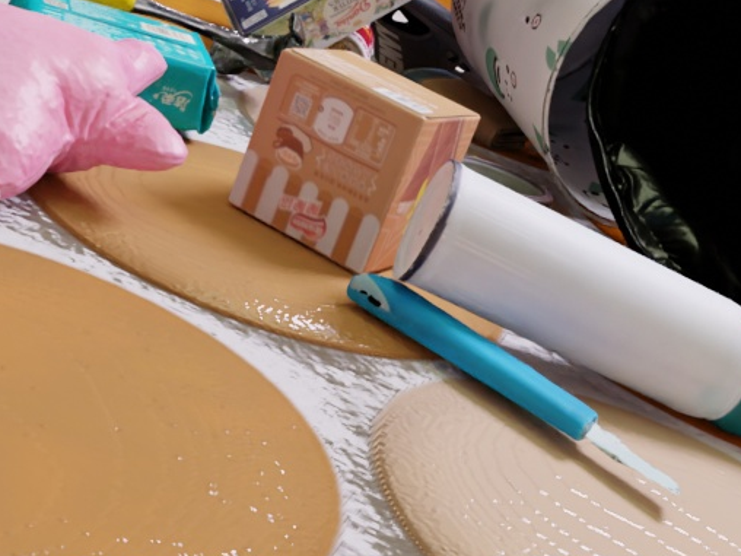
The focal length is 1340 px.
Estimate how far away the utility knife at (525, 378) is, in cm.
62.6
